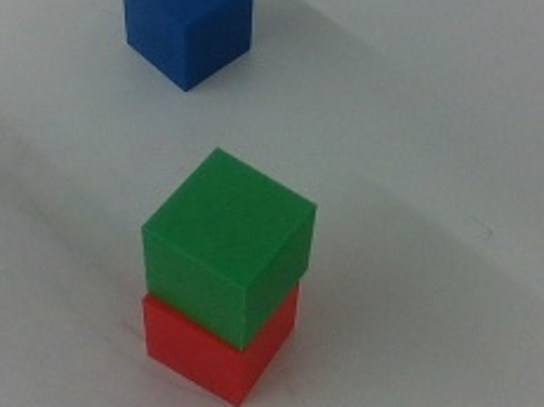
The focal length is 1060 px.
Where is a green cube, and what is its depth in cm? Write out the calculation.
Pixel: (227, 236)
Opposite edges: (181, 312), (270, 179)
Span in pixels = √((270 - 181)² + (312 - 179)²) = 160 px
Actual span ≈ 6.6 cm
Distance = focal length · actual span / span in pixels = 1060 · 6.6 / 160 = 43.7 cm
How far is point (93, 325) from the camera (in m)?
0.495
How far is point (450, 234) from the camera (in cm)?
54.1
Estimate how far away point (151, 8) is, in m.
0.548
